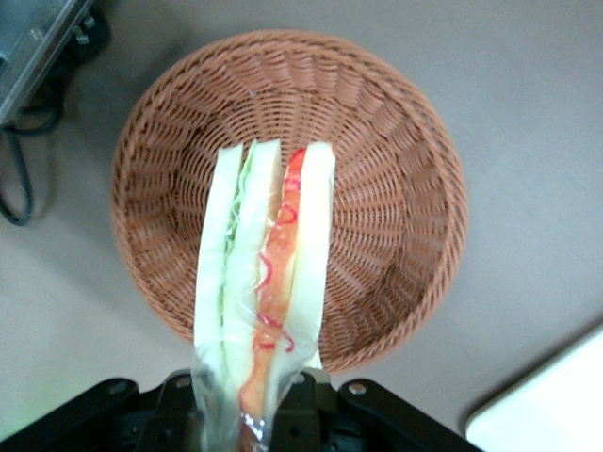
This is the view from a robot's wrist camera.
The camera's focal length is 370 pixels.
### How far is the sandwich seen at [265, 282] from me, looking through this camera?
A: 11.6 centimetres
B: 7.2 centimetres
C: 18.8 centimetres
A

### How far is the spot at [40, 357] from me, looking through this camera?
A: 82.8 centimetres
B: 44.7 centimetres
B

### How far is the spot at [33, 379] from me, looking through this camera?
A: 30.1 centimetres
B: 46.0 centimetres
B

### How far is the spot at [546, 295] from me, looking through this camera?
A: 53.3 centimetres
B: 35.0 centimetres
B

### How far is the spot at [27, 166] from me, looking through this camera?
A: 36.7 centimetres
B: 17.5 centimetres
A

